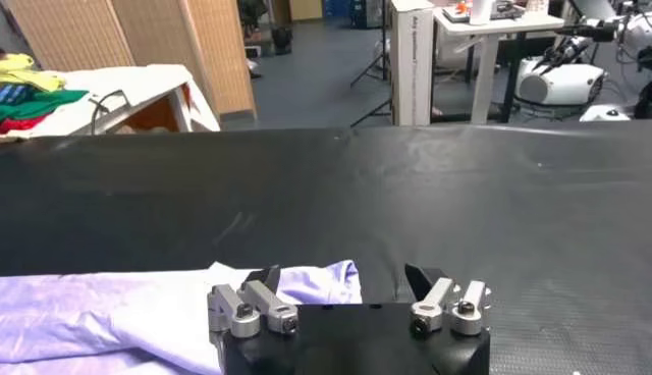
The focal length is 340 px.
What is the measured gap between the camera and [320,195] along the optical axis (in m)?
0.419

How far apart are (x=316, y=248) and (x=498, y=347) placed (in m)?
0.179

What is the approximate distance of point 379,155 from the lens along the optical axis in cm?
48.0

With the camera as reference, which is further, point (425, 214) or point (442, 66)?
point (442, 66)

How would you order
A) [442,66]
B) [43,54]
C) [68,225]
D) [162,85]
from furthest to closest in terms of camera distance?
[442,66] → [43,54] → [162,85] → [68,225]

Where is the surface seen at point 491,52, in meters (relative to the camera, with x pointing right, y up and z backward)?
(0.602, 0.518, -1.225)

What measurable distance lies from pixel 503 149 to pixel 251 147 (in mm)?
378

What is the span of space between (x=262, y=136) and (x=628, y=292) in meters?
0.504

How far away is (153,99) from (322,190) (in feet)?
2.829

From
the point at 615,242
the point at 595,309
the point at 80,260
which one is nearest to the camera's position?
the point at 595,309

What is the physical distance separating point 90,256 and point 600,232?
53.2 cm

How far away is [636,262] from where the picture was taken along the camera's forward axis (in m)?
0.286

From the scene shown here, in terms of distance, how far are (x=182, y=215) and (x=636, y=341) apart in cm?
44.4

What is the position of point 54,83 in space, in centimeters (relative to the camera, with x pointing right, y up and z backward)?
(-66.3, 26.7, -80.5)

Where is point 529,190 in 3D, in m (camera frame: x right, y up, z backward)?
(0.230, 0.004, -0.381)

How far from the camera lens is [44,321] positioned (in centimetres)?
29.1

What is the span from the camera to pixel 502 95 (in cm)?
256.9

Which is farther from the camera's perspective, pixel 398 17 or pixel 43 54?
pixel 43 54

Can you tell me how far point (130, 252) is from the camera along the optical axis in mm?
369

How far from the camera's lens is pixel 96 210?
0.447 meters

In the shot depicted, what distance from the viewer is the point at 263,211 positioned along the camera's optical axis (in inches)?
15.92

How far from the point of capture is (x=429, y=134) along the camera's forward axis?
1.698 ft

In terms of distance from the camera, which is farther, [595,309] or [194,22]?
[194,22]
